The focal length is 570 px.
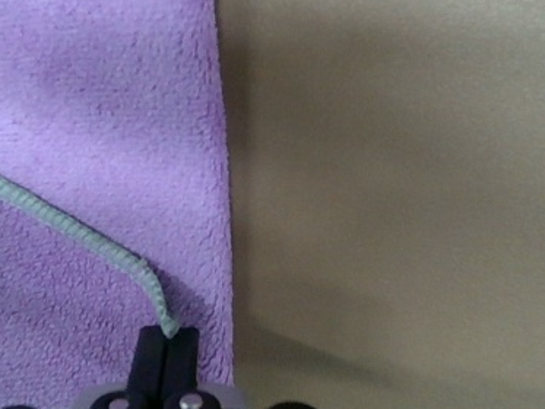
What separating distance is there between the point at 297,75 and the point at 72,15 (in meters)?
0.063

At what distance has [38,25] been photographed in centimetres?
14.8

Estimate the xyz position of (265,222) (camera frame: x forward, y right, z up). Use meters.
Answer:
(0.164, -0.002, -0.005)

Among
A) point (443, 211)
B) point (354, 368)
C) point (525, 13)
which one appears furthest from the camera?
point (354, 368)

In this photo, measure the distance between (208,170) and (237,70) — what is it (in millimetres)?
29

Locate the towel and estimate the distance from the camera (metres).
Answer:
(104,89), 0.153 metres

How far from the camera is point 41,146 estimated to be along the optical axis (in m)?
0.166

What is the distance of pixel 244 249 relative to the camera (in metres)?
0.169

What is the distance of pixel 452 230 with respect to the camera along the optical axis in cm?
15.5

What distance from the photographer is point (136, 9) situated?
143mm

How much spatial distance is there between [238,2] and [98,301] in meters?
0.101

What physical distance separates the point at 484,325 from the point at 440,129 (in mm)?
57

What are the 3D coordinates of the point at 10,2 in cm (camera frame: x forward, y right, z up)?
(14.7, -7.3, 5.7)

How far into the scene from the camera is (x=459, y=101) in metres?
0.142

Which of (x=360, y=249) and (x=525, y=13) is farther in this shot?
(x=360, y=249)

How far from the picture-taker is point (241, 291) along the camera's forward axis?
175 mm

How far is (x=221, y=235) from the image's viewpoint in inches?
6.44

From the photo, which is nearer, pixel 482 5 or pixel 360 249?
pixel 482 5
